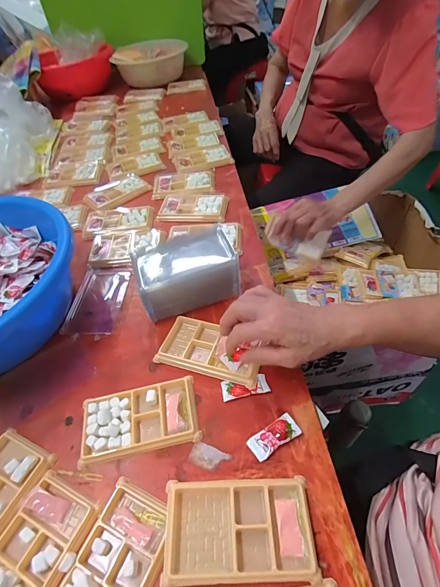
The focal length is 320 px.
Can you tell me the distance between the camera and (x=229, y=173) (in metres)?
0.73

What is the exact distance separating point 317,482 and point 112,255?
0.47m

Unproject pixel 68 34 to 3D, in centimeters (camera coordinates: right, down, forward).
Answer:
(-53.9, -91.9, 113.2)

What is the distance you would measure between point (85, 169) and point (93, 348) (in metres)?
0.54

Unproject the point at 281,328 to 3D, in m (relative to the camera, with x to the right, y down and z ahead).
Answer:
(0.065, 0.036, 0.334)

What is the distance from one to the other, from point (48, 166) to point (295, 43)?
0.73 meters

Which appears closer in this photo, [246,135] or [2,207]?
[2,207]

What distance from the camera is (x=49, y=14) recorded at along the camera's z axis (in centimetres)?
118.8

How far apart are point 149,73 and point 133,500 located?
1.29 metres

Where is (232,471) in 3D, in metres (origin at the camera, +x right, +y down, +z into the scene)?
(0.013, 0.189, 0.339)

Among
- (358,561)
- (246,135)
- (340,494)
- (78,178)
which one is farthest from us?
(246,135)

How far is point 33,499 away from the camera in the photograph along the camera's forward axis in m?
0.33

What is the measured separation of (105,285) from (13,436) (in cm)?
25.7

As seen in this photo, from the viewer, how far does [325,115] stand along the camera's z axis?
873 millimetres

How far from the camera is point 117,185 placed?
2.368ft

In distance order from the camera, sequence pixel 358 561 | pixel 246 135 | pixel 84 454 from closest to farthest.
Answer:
pixel 358 561 < pixel 84 454 < pixel 246 135

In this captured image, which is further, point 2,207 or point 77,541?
point 2,207

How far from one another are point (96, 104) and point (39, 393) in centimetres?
104.3

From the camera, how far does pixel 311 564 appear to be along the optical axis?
0.910 ft

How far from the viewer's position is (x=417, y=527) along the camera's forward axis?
0.907ft

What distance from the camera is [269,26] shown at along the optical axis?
2035 millimetres

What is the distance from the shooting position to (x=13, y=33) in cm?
143.3

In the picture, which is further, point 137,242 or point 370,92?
point 370,92
